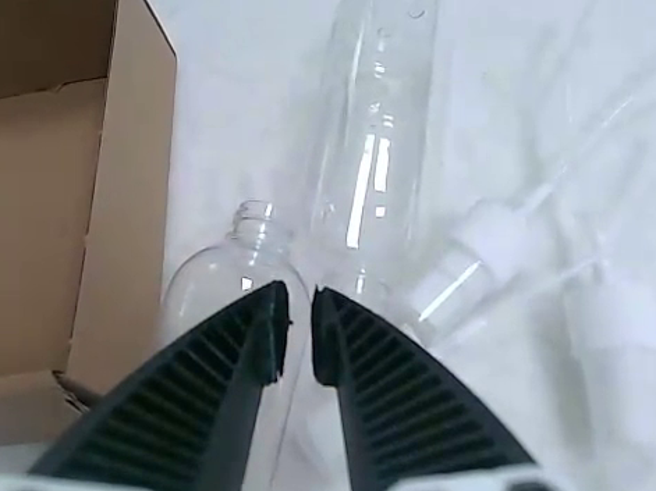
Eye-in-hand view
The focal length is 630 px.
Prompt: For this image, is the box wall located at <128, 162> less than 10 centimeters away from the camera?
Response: Nope.

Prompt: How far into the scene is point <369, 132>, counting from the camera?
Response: About 22.8 centimeters.

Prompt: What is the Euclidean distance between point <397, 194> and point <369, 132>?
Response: About 2.9 centimeters.

